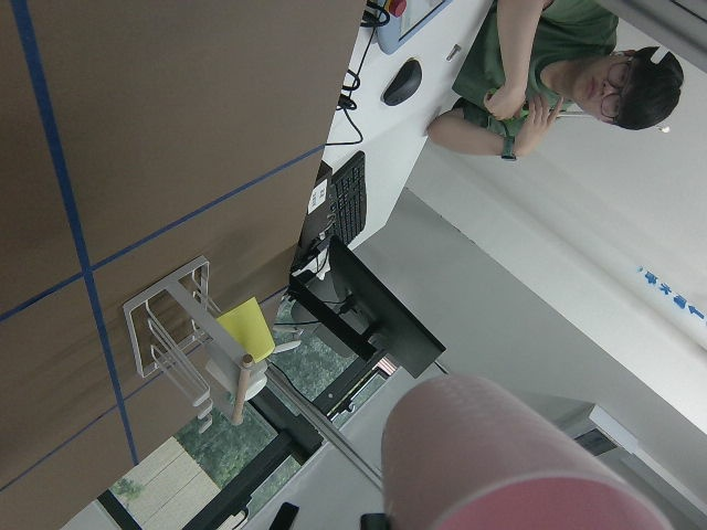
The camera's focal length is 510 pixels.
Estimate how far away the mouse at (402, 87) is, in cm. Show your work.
Real size ≈ 10.2 cm
Edges: (390, 105), (419, 63)
Size in pixels = √((419 − 390)² + (105 − 63)²) = 51 px
Depth = focal length × real size / size in pixels = 510 × 10.2 / 51 = 102.0 cm
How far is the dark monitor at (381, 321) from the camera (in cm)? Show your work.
Real size ≈ 31.7 cm
Edges: (330, 268), (426, 367)
Size in pixels = √((426 − 330)² + (367 − 268)²) = 138 px
Depth = focal length × real size / size in pixels = 510 × 31.7 / 138 = 117.2 cm
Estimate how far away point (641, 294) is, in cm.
236.5
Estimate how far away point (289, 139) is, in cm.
70.3
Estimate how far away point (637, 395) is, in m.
2.218
